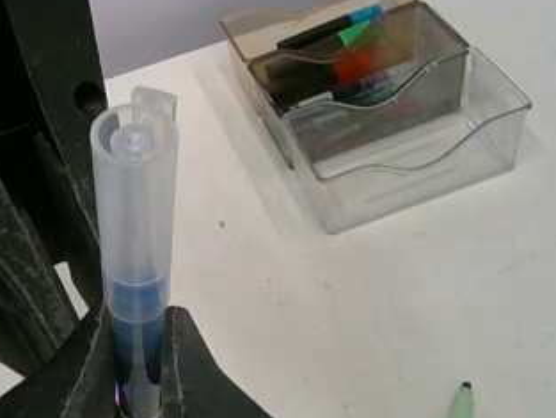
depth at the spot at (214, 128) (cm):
65.1
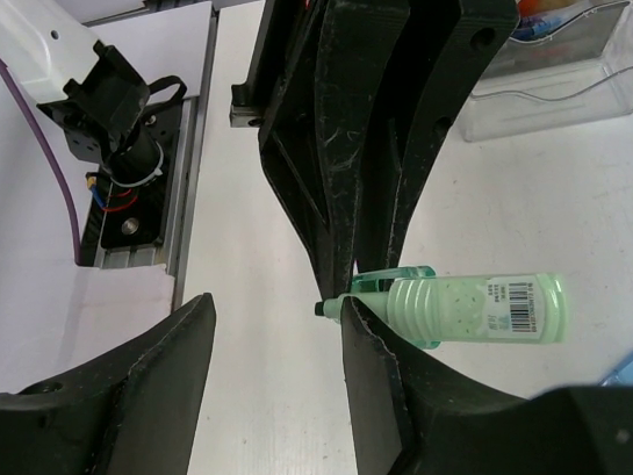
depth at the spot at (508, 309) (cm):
12.4
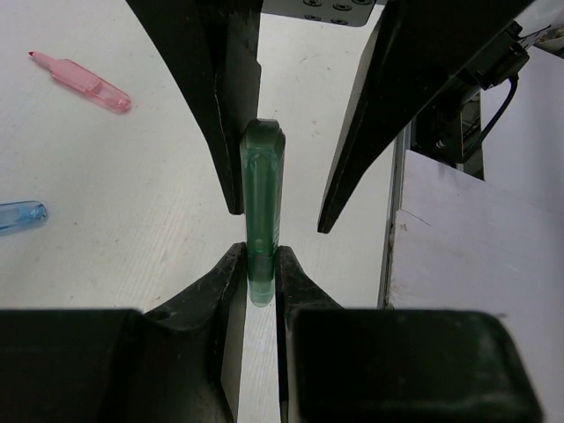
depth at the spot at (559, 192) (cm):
48.3
